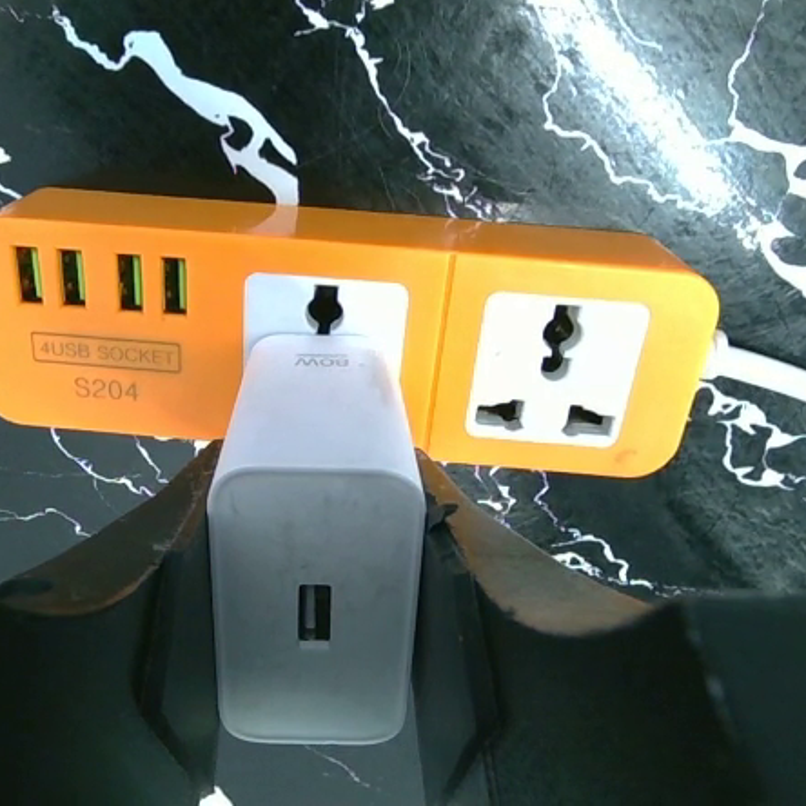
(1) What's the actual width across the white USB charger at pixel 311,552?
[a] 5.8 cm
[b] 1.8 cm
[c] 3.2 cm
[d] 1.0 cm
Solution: c
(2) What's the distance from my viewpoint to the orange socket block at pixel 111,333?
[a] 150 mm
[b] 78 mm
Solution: a
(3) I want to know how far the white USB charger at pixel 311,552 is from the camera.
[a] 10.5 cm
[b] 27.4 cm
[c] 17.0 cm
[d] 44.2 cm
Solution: a
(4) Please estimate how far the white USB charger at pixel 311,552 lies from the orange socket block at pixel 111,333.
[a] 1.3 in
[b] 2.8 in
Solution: b
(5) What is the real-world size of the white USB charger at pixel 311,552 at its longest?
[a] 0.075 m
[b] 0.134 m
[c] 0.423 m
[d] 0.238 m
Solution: a
